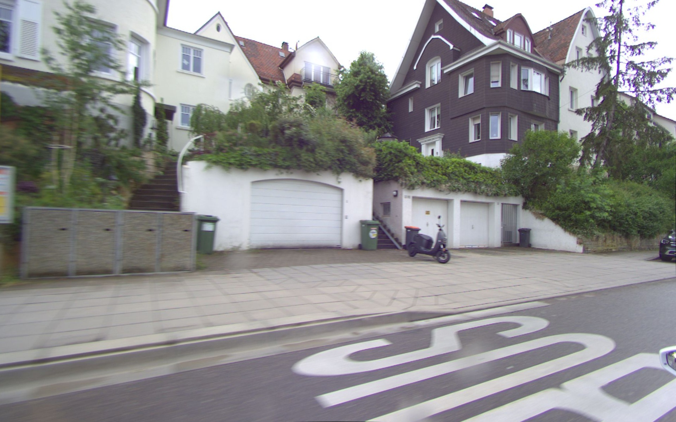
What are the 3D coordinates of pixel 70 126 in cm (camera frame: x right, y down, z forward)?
(-665, -206, 856)

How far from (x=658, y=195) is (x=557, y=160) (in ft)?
31.7

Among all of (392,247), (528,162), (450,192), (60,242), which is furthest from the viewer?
(528,162)

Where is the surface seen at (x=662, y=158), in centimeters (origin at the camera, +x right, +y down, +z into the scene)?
(2341, -384, 2522)

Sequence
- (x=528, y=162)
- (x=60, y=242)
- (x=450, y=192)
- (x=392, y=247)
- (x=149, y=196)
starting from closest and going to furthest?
(x=60, y=242) < (x=149, y=196) < (x=392, y=247) < (x=450, y=192) < (x=528, y=162)

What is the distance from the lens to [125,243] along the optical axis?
6.75 meters

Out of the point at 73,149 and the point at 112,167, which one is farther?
the point at 112,167

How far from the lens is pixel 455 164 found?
15.8 m

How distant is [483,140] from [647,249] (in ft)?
31.5

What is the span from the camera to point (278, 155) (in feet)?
37.2

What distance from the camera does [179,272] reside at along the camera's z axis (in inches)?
283

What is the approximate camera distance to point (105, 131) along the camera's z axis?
9.33m

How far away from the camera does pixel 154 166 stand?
11483 millimetres

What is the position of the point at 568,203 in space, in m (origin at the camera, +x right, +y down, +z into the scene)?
(10.44, -0.45, 15.90)

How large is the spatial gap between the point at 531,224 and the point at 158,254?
1720cm

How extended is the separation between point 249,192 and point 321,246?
10.4ft

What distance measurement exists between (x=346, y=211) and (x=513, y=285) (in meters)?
6.75

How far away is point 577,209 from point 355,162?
11.1m

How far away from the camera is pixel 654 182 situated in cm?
2209

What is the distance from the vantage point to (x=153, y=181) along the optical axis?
11.0m

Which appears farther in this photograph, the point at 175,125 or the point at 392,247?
the point at 175,125

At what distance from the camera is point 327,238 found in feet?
41.6

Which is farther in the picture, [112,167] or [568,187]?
[568,187]
